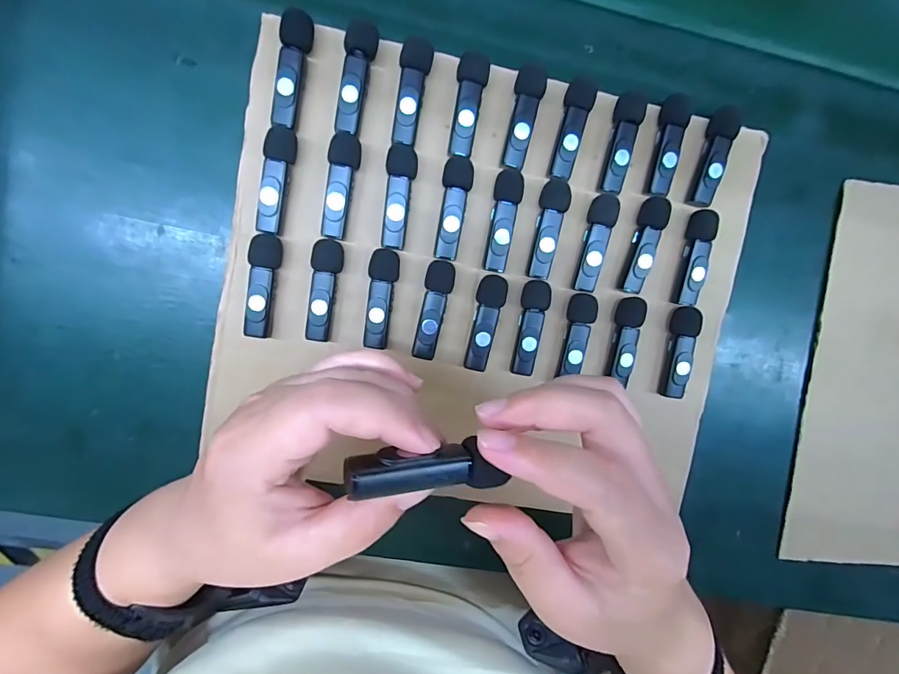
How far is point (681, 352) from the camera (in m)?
0.30
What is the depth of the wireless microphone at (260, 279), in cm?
28.0
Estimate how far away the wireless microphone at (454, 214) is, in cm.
28.6
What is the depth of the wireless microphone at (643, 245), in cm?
30.0
